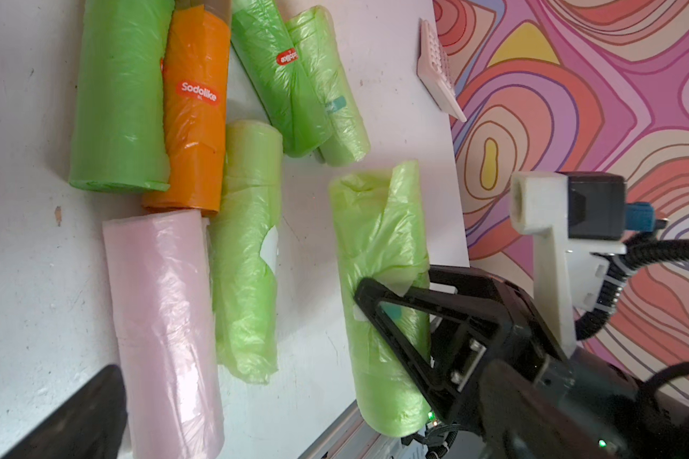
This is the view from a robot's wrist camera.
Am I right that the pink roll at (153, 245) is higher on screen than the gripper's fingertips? Yes.
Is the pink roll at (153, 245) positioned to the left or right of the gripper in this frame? Pretty sure it's left.
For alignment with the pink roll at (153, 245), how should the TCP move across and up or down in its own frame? The alignment correction needed for the pink roll at (153, 245) in the gripper's own frame is 7.5 cm left and 2.2 cm down.
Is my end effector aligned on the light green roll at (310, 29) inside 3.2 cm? No.
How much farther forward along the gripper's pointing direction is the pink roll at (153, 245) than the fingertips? 8.9 cm ahead.
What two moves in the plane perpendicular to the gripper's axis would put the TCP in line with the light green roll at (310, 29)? The gripper should go 1.0 cm right and 5.9 cm up.
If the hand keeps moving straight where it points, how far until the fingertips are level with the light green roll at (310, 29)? Approx. 26.6 cm.
